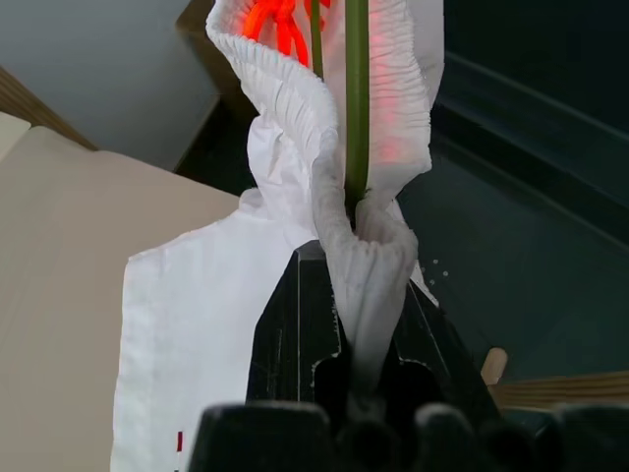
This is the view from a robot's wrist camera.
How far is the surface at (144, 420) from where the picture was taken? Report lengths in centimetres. The depth is 30.0 cm.
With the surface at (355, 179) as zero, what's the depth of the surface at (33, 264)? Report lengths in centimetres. The surface at (33, 264) is 30.4 cm farther back.
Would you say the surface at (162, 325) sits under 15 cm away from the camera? No
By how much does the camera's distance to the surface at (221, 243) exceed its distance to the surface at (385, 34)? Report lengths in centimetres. My estimate is 25.1 cm.
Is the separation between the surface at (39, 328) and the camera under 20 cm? No
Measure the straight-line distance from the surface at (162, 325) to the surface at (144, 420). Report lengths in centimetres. It comes to 7.4 cm.
